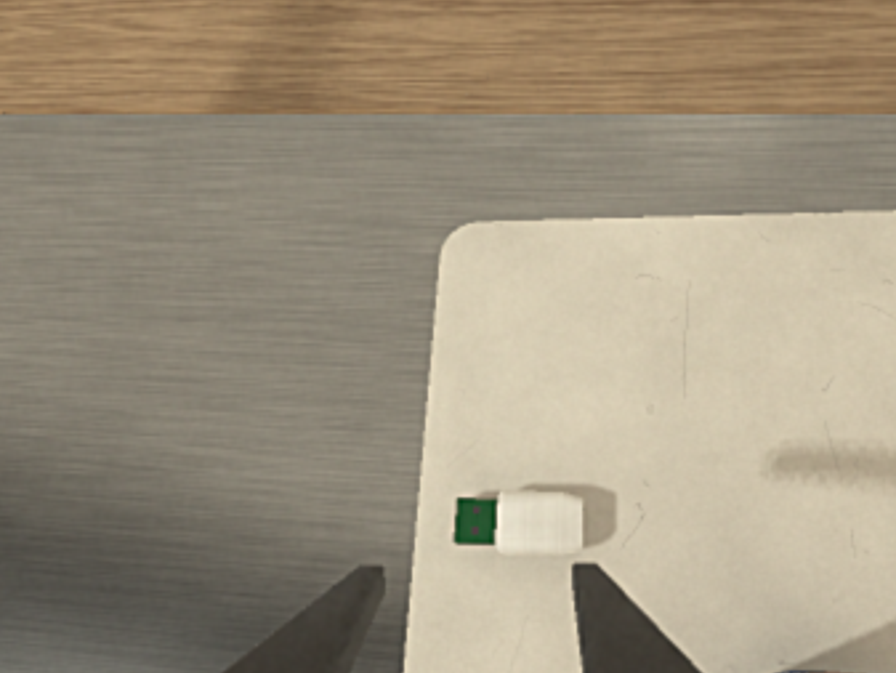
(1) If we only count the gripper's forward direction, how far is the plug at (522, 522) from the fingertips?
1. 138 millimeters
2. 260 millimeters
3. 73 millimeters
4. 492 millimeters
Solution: 3. 73 millimeters
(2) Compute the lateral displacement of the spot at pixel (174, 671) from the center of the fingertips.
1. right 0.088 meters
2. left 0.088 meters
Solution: 2. left 0.088 meters
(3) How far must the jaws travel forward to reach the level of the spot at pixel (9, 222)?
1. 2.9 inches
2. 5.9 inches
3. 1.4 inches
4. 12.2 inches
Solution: 2. 5.9 inches
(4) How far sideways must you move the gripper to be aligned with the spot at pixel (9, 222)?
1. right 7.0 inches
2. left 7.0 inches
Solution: 2. left 7.0 inches
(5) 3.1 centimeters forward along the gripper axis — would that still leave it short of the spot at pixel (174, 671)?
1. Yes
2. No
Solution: 1. Yes
